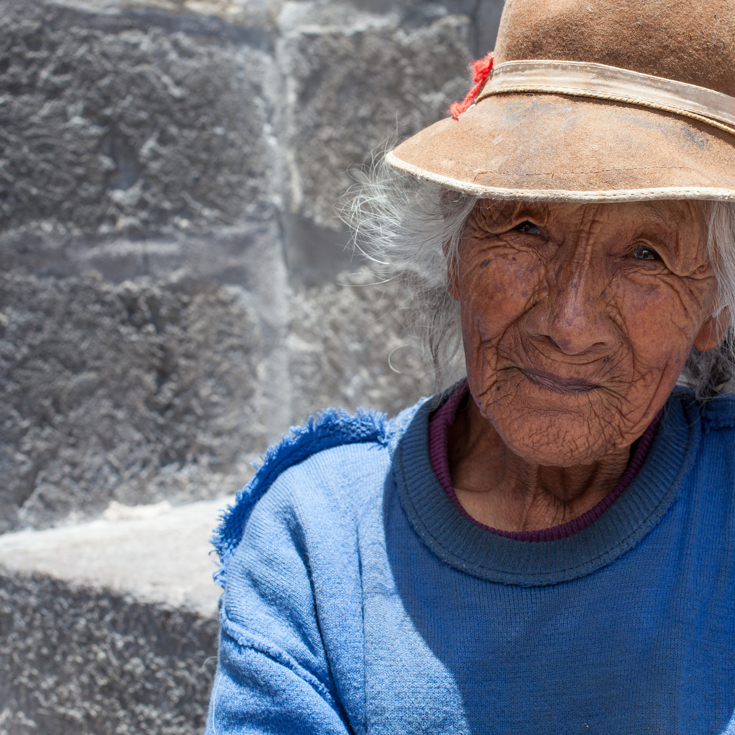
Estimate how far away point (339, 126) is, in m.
1.43
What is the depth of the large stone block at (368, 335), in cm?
147.0
